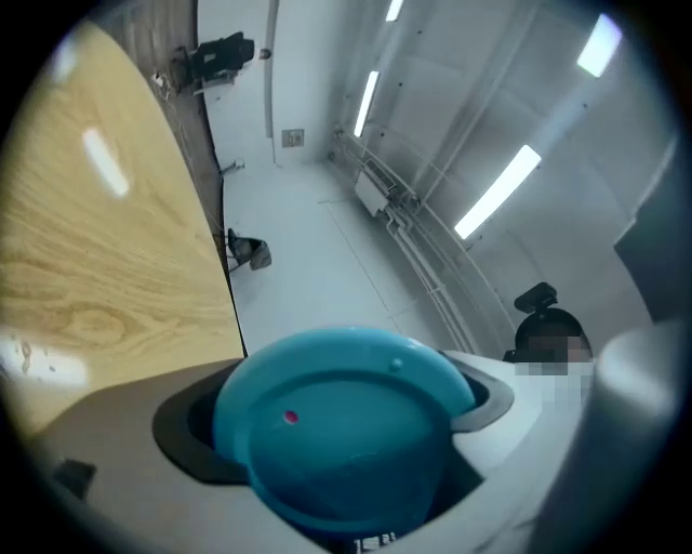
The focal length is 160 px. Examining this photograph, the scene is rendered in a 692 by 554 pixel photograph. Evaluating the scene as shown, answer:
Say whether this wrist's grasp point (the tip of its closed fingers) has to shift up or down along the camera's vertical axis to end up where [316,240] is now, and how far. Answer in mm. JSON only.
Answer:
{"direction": "up", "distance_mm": 789}

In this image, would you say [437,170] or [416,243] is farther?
[416,243]

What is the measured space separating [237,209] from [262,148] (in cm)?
213.4

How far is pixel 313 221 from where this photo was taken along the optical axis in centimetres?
368.9

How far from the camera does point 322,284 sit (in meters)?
3.022

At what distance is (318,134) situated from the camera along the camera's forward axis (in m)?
4.117

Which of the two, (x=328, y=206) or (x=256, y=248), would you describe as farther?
(x=328, y=206)

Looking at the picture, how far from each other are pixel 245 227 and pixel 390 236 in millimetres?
3429

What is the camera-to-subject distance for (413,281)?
3436 millimetres

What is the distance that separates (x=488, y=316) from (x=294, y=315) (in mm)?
3839

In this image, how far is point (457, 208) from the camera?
2.656 m

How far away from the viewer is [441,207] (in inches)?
115.97

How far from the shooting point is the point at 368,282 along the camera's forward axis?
10.534 ft

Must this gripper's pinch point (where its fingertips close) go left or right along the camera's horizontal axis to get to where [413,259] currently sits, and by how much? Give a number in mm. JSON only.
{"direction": "right", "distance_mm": 1379}

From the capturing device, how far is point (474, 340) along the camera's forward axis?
2472 mm

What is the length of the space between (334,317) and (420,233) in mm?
2527

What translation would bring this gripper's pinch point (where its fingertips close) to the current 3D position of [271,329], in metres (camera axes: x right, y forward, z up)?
(-1.197, 2.358, -0.845)

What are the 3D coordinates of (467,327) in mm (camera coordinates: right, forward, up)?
(2303, 2553, -987)

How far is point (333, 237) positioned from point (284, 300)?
5.654ft

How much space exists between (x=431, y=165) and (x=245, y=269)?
4.070 meters

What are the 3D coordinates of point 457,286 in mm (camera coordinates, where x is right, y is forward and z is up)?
(2423, 3076, -247)

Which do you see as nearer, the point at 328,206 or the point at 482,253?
the point at 482,253

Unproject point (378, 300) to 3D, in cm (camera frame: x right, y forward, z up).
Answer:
(66.4, 308.5, -49.5)

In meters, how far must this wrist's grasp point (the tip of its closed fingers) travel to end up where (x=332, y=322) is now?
2.736

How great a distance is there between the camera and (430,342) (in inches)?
112.69
